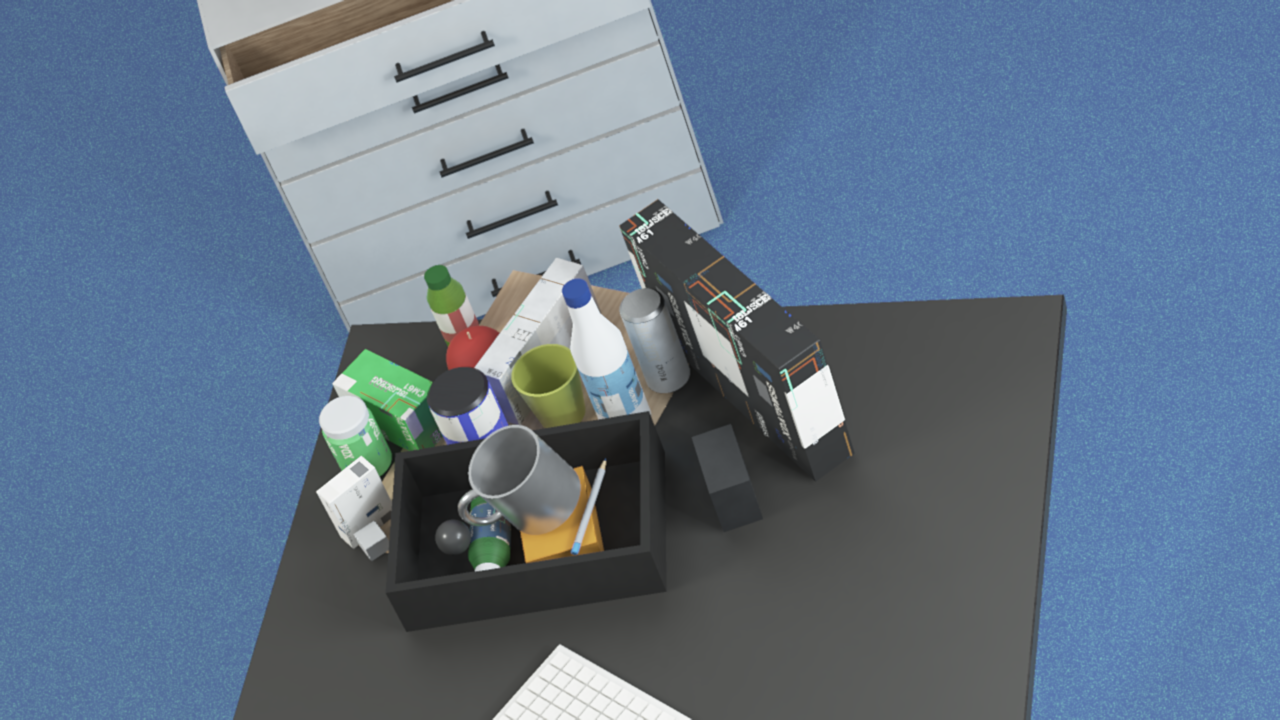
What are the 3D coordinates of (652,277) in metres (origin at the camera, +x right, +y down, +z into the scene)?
(0.014, -0.094, 3.190)

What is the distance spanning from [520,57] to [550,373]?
3.582 ft

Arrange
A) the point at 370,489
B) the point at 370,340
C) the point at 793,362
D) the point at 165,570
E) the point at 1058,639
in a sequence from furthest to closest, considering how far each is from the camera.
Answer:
the point at 165,570 → the point at 1058,639 → the point at 370,340 → the point at 370,489 → the point at 793,362

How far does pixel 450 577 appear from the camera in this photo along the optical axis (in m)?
3.06

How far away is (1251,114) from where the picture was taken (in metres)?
4.48

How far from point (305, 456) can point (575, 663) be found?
157.2cm

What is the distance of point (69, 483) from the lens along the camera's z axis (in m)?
4.60

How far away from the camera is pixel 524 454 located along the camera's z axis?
10.250 feet

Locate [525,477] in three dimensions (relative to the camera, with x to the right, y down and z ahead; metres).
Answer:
(-0.129, 0.133, 3.148)

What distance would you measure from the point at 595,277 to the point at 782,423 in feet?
5.08

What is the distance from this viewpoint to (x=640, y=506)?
3.15 meters

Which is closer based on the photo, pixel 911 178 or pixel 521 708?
pixel 521 708

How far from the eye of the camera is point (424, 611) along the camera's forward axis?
10.155ft

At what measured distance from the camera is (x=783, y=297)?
447.2 centimetres

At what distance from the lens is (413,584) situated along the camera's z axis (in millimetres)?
3068

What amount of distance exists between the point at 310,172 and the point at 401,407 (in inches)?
44.85

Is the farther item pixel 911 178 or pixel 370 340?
pixel 911 178
